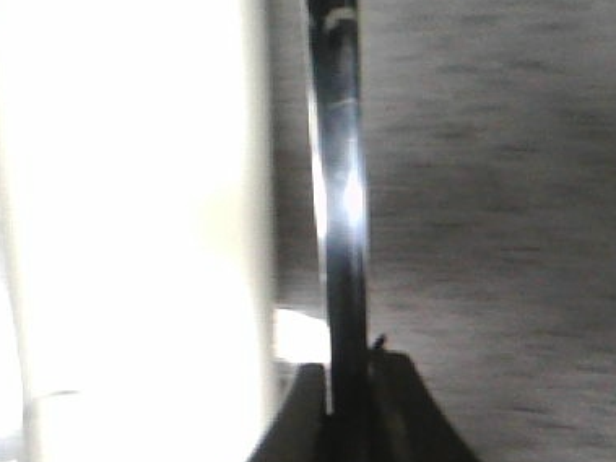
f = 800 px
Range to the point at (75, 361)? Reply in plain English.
From the lens, the point at (75, 361) is about 204 mm away.
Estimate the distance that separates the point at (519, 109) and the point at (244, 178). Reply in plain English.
The distance separating the point at (519, 109) and the point at (244, 178) is roughly 67 mm.
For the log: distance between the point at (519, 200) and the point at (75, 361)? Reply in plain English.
In the real scene, the point at (519, 200) and the point at (75, 361) are separated by 116 mm, point to point.
